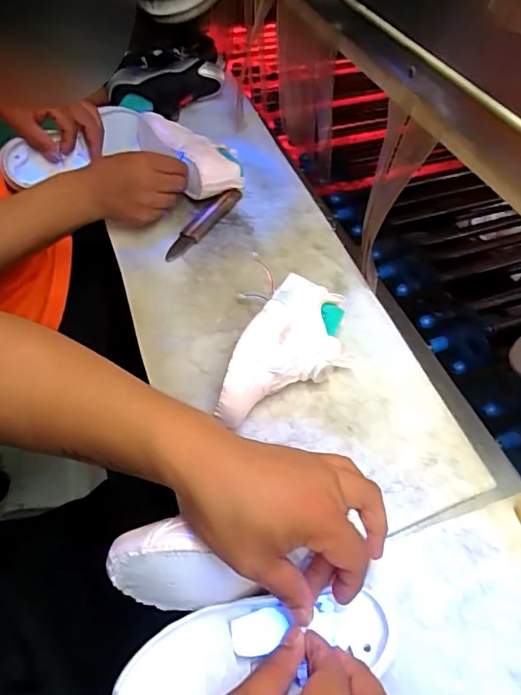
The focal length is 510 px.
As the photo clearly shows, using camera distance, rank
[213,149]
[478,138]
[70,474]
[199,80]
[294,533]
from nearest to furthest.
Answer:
[294,533]
[478,138]
[213,149]
[199,80]
[70,474]

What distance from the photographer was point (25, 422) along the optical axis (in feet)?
1.140

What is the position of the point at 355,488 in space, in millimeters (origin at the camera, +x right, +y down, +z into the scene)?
(67, 98, 350)

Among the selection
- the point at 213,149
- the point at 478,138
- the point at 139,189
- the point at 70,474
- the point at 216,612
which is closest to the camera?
the point at 216,612

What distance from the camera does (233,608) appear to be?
0.363 m

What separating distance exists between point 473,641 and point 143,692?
0.231 m

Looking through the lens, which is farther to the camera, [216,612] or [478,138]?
[478,138]

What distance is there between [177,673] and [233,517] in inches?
4.96

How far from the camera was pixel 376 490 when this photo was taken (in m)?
0.362

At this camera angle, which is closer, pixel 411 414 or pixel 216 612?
pixel 216 612

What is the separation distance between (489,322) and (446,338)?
0.066 meters

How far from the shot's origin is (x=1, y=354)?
0.351 m

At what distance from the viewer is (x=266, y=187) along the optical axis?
29.44 inches

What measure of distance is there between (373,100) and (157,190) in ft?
1.957

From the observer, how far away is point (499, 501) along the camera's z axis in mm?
426

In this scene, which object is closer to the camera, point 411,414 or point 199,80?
point 411,414

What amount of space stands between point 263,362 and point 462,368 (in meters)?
0.264

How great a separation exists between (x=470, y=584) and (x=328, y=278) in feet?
1.207

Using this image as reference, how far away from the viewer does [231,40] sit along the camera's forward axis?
1.173 meters

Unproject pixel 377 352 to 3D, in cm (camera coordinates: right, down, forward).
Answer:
(12.9, 0.6, 54.9)

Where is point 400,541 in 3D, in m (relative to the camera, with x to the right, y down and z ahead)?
(0.114, 0.156, 0.403)

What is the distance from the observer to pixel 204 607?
14.35 inches

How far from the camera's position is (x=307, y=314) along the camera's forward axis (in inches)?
19.77
